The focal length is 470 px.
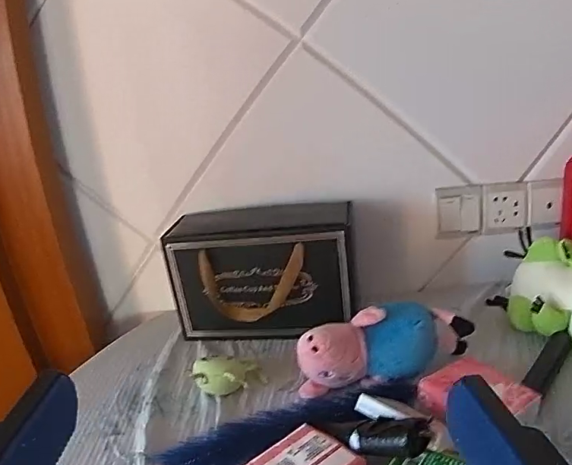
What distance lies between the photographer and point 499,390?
44.8 centimetres

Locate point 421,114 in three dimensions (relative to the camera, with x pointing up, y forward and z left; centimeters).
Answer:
(18.3, 68.9, -21.2)

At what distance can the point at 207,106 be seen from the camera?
712mm

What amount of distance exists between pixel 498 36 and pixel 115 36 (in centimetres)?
61.3

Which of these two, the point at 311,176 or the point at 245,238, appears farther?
the point at 311,176

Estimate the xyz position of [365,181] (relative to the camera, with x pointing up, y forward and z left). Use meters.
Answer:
(0.080, 0.734, -0.126)

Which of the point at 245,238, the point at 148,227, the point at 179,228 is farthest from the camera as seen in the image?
the point at 148,227

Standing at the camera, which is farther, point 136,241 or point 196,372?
point 136,241

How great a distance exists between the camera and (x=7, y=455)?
7.1cm

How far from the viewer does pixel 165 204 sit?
0.775 metres

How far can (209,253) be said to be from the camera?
0.665m

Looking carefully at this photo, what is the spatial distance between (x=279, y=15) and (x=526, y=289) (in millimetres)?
542

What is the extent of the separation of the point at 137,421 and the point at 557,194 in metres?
0.740

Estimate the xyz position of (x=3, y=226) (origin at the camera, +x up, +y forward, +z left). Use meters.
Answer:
(0.012, 0.689, 0.478)

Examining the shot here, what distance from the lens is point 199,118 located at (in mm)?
720

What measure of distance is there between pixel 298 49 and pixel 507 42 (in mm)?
335

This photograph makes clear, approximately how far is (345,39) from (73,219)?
0.564 meters

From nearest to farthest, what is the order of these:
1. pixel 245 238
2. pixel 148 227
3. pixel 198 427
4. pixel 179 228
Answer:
pixel 198 427
pixel 245 238
pixel 179 228
pixel 148 227

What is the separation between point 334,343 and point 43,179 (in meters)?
0.511

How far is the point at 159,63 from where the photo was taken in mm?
692

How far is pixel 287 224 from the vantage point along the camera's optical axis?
0.661 m

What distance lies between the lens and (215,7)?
2.151 ft

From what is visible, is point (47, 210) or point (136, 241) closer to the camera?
point (47, 210)
